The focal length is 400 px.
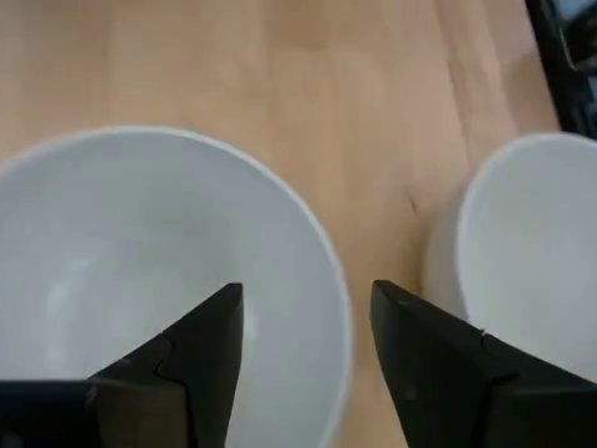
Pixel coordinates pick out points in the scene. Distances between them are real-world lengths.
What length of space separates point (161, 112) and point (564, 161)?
224 millimetres

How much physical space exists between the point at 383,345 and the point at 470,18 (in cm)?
33.0

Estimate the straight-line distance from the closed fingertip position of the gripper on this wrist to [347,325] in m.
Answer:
0.074

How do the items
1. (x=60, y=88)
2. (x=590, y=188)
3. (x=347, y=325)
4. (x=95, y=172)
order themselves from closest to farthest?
(x=95, y=172) → (x=347, y=325) → (x=60, y=88) → (x=590, y=188)

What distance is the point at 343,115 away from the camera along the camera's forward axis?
0.270 m

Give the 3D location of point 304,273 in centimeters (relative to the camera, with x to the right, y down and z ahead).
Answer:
(0.2, 2.3, 18.8)

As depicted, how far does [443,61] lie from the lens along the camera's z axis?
1.024 ft

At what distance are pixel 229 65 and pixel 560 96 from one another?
265 mm

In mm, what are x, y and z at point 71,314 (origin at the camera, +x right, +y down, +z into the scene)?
(-107, 43, 181)

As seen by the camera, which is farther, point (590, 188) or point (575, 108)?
point (575, 108)

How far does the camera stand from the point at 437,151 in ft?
0.937

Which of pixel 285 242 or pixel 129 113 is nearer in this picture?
pixel 285 242

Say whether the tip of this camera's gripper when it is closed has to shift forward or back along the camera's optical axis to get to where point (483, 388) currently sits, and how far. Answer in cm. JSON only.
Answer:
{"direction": "back", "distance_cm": 4.8}

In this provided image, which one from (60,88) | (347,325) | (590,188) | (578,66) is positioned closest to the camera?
(347,325)

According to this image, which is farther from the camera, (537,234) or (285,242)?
(537,234)

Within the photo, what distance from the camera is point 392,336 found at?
0.092 m

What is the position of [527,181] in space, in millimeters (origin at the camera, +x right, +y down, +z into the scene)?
(126, -24, 233)

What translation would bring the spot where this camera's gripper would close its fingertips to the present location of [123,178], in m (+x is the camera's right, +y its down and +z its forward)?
(-0.072, -0.039, 0.048)

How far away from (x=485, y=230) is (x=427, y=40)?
0.534 ft

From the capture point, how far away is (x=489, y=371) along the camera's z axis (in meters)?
0.063

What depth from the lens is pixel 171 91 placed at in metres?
0.235

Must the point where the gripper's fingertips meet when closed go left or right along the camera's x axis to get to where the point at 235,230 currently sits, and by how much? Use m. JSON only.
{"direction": "left", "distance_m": 0.031}

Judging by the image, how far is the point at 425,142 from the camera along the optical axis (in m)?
0.285

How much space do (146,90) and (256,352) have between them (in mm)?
161

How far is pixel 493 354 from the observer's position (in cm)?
6.9

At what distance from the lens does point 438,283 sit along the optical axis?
20.5cm

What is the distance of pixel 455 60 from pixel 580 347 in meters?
0.213
